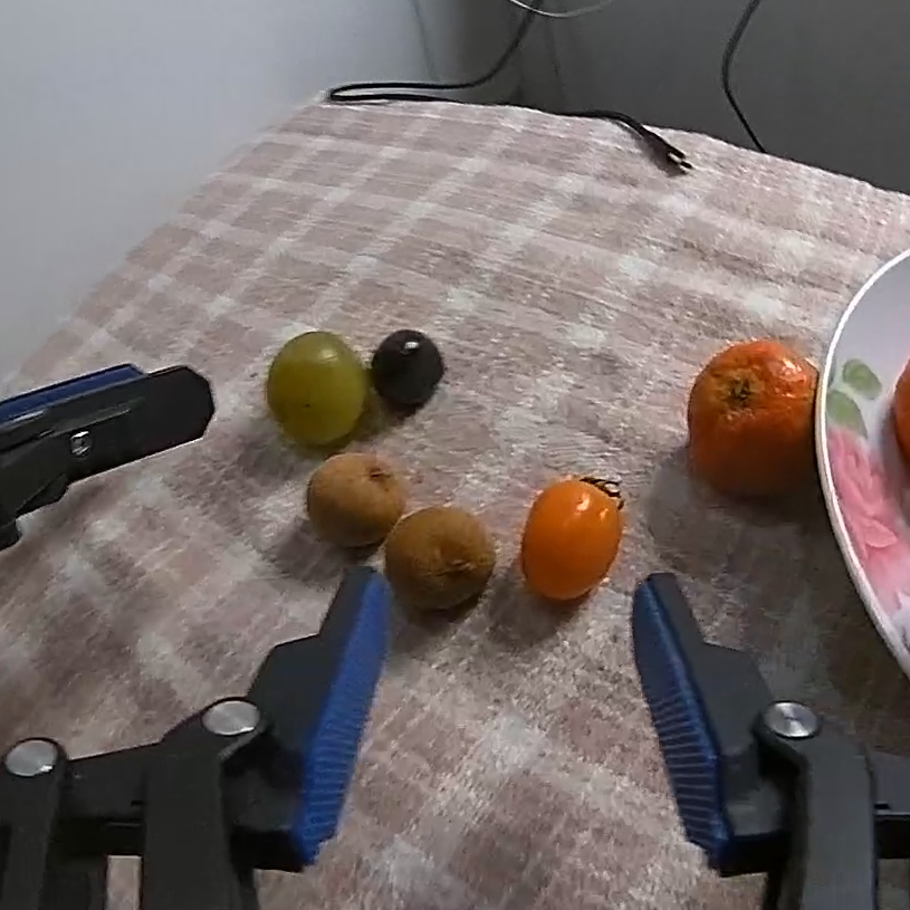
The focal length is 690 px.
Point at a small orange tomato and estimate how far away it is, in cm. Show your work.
Position in the image: (571, 539)
Opposite edges: (565, 606), (578, 476)
Apparent span = sqrt((578 - 565)**2 + (606 - 476)**2) = 131 px
Physical span ~ 3.2 cm
Depth = focal length * physical span / apparent span = 690 * 3.2 / 131 = 16.9 cm
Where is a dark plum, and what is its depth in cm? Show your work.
Position in the image: (404, 369)
Opposite edges: (379, 395), (432, 342)
Apparent span = sqrt((432 - 379)**2 + (395 - 342)**2) = 75 px
Physical span ~ 2.3 cm
Depth = focal length * physical span / apparent span = 690 * 2.3 / 75 = 21.2 cm
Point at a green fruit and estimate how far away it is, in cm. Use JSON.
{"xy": [314, 389], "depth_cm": 19.9}
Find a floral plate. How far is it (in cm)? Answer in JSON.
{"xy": [867, 479], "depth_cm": 14.3}
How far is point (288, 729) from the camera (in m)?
0.075
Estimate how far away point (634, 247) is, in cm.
24.5
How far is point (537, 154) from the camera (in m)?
0.294
